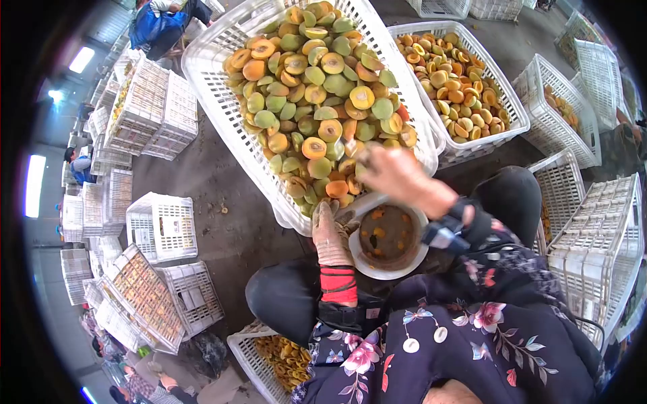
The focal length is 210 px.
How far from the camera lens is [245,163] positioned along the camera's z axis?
1.194 feet

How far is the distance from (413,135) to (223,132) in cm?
38.8

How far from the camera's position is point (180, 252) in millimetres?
800

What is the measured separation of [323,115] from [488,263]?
0.38 metres

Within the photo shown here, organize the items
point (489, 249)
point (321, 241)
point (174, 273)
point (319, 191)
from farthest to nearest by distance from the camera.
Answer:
point (174, 273) → point (319, 191) → point (321, 241) → point (489, 249)

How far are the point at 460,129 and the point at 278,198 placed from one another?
0.53m

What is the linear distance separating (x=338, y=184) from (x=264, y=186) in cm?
15.7

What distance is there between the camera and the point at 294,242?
2.774 ft

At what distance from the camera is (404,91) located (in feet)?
1.17

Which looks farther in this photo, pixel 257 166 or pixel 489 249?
pixel 257 166

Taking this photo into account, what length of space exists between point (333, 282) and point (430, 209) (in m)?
0.20

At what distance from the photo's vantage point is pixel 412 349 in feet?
0.66

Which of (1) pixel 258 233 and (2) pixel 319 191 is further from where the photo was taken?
(1) pixel 258 233

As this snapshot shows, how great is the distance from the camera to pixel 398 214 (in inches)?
29.14

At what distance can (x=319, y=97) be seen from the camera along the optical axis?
0.38 m

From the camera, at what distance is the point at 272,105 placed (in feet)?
1.19

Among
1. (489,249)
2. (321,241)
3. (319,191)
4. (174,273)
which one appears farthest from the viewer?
(174,273)

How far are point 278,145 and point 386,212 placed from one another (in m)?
0.48

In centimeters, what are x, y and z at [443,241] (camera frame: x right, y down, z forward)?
(14.0, 4.5, 26.3)

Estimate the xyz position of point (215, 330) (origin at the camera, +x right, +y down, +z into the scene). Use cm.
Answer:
(-78.3, 74.5, 92.8)

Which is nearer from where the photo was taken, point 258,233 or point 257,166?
point 257,166

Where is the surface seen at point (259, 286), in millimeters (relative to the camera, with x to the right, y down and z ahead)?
(-161, 149, 355)

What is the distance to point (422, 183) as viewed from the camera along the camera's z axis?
0.30 metres
